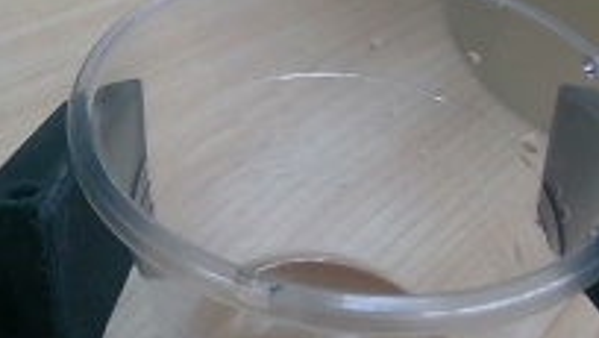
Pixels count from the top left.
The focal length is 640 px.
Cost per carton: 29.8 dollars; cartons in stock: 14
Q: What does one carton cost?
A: 29.8 dollars
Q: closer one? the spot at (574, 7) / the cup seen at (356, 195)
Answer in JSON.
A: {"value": "cup seen at (356, 195)"}
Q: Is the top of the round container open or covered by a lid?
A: Open, with no lid
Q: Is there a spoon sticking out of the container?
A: No, there is no spoon in the container.
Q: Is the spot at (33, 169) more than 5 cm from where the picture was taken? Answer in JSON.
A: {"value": true}
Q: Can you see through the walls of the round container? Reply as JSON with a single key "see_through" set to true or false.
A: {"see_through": true}
